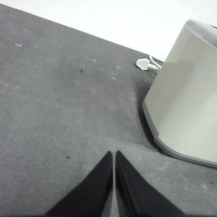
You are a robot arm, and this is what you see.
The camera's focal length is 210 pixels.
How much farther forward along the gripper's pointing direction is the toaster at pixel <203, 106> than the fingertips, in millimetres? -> 149
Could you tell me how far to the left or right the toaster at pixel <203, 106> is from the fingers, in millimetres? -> right 114
